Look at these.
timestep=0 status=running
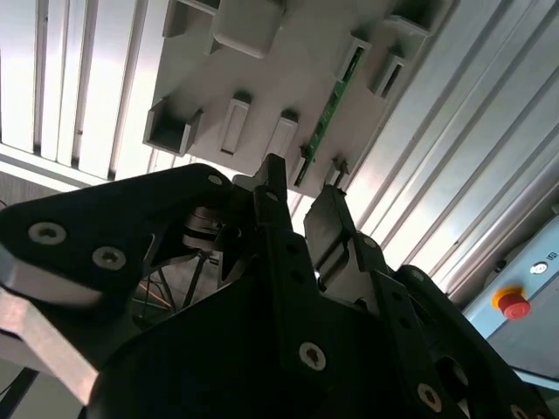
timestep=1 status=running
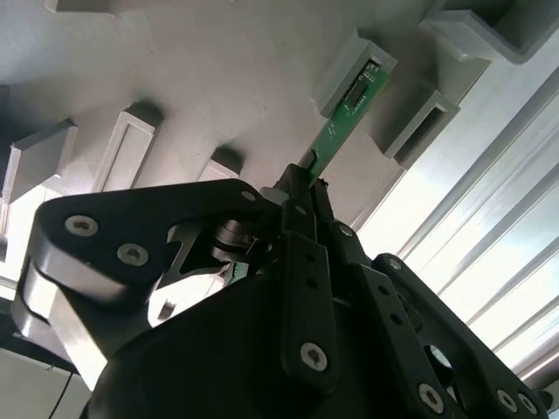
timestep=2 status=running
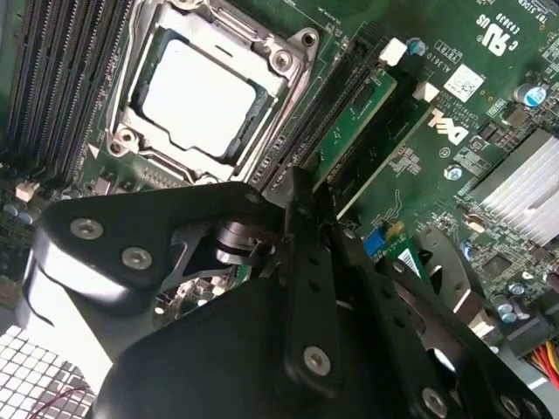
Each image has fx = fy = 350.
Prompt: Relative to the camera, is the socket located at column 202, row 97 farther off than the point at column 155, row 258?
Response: Yes

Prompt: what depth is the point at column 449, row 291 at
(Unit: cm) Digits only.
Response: 12.9

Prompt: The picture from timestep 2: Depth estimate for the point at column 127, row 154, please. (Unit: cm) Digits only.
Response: 17.9

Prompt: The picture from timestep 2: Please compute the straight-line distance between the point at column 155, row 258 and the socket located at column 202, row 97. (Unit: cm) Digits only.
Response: 9.9

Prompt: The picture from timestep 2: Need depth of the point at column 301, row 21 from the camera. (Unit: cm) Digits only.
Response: 14.3

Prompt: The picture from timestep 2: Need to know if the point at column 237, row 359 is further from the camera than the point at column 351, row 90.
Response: No

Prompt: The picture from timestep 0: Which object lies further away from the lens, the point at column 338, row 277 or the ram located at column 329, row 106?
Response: ram located at column 329, row 106

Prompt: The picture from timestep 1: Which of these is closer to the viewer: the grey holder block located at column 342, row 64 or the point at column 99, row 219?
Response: point at column 99, row 219

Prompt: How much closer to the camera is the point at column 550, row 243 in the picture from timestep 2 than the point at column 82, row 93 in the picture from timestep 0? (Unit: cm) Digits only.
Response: 15.0

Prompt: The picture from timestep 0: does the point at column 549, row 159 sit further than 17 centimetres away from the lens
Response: Yes

